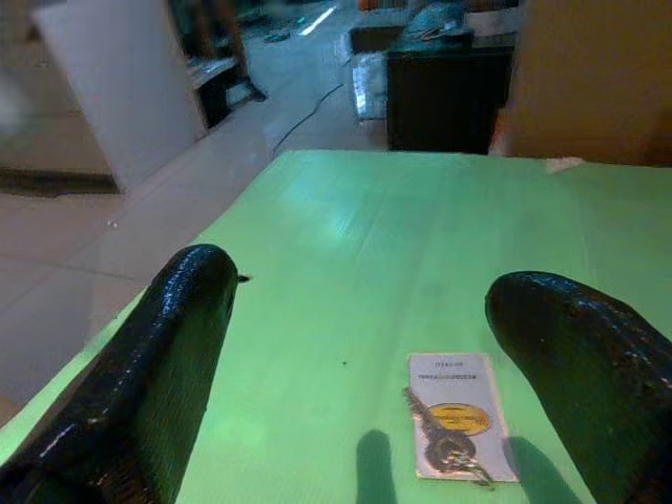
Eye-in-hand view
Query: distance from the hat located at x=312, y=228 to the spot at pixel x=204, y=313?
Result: not in frame
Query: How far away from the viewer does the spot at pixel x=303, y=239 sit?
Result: 38.9 centimeters
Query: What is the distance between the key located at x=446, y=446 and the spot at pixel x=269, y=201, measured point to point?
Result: 31.2 centimeters
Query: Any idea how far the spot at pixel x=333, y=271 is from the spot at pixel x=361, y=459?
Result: 15.8 centimeters
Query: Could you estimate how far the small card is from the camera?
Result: 23.2 centimeters
